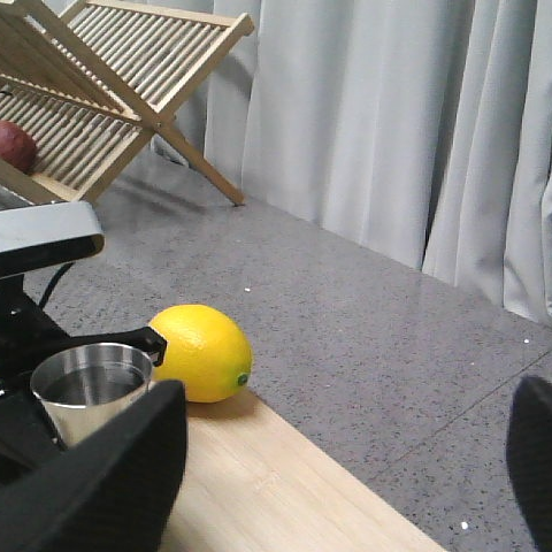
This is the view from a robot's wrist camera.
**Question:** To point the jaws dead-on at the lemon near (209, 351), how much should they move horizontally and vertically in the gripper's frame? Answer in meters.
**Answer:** Left by 0.095 meters, then down by 0.114 meters.

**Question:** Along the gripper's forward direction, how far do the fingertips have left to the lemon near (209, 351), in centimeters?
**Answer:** Roughly 23.2 centimeters.

